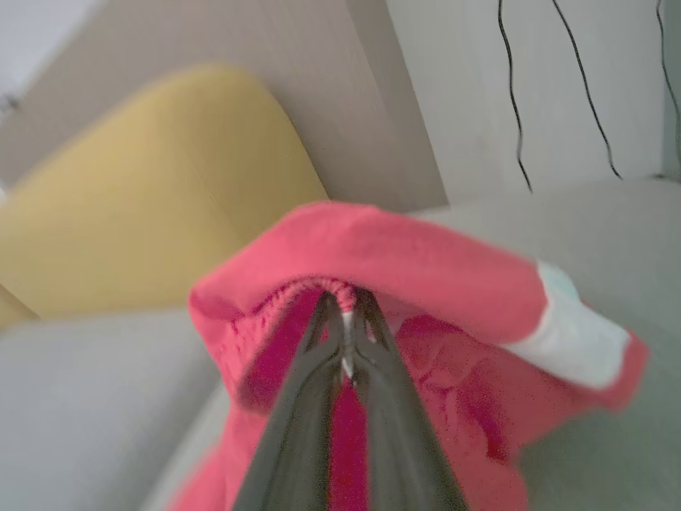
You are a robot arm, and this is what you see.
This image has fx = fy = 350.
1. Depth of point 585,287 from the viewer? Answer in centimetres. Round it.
31
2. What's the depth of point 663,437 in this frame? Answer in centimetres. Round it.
20
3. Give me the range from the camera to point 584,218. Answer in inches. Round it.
15
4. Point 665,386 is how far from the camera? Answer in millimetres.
217
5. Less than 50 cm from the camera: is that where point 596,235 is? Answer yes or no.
yes
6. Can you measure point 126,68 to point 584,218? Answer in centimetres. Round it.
100
